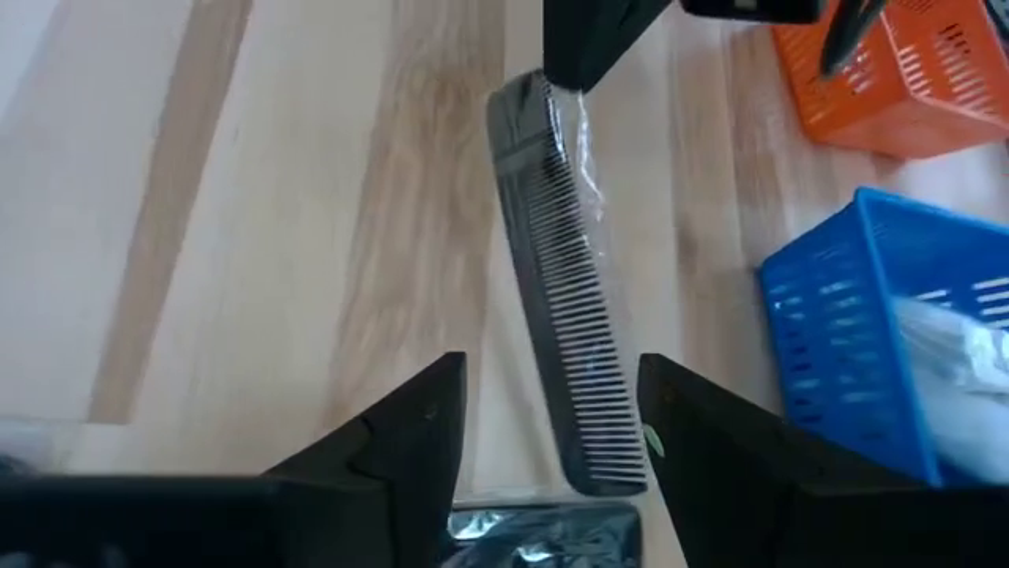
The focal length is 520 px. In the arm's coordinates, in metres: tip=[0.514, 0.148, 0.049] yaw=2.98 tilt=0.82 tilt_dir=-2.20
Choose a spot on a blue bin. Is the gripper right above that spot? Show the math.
Blue bin: pixel (894, 246)
Going straight down, the gripper lands at: (456, 404)
Offset right in the image: about 0.196 m
Offset up in the image: about 0.078 m
Image right, in the arm's axes = (cos(yaw), sin(yaw)) = (cos(2.98), sin(2.98)) = (-0.987, 0.161)
Image up, in the arm's axes = (-sin(yaw), cos(yaw)) = (-0.161, -0.987)
Move = offset right * image right + offset up * image up = 0.196 * (-0.987, 0.161) + 0.078 * (-0.161, -0.987) = (-0.206, -0.045) m
Goal = tip + move = (0.514, 0.148) + (-0.206, -0.045) = (0.308, 0.103) m
Distance to move = sqrt((-0.206)^2 + (-0.045)^2) = 0.211 m
Lined up (within 0.02 m)? 0.211 >= 0.02, so no
